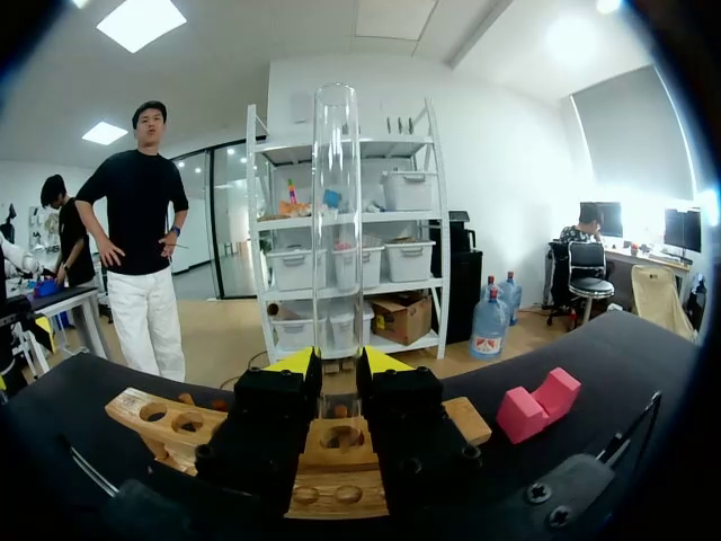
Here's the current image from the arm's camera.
Relative to the camera, the surface at (243, 343) sits at a depth of 1.93 meters.
Relative to the camera, the wooden rack at (336, 452) sits at a depth of 0.09 meters.
Relative to the camera, the surface at (219, 278) sits at a depth of 3.18 meters.
Relative to the camera, the surface at (260, 273) sits at a depth of 1.31 meters.
Relative to the camera, the surface at (334, 60) sits at a depth of 1.55 meters.
Relative to the camera, the surface at (486, 179) sits at a depth of 1.75 meters.
